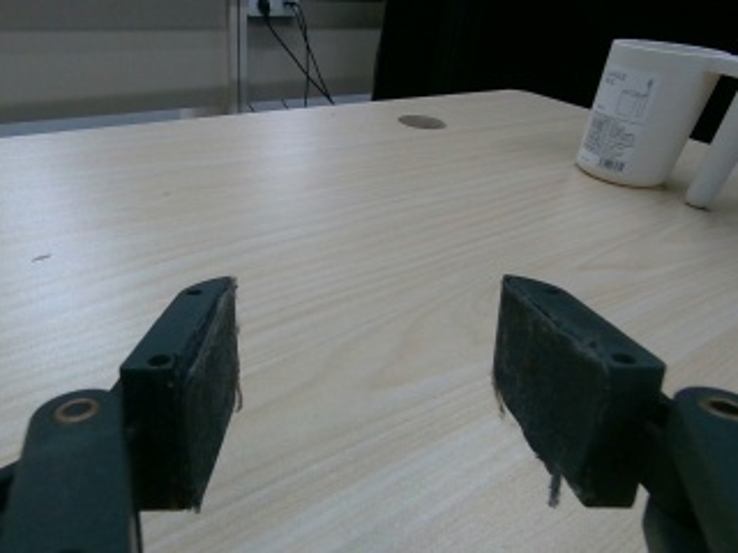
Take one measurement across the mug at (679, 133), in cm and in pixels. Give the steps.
True size: about 9.6 cm
Endpoints: (665, 179), (705, 49)
Size in the image = sqrt((705 - 665)^2 + (179 - 49)^2) = 136 px
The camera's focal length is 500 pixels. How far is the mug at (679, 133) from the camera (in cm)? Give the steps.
Depth = focal length * true size / size in the image = 500 * 9.6 / 136 = 35.3 cm
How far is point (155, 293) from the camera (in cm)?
22.8
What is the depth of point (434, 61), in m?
1.416
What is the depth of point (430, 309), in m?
0.237
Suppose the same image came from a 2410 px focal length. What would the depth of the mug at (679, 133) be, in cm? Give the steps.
Depth = focal length * true size / size in the image = 2410 * 9.6 / 136 = 170.1 cm
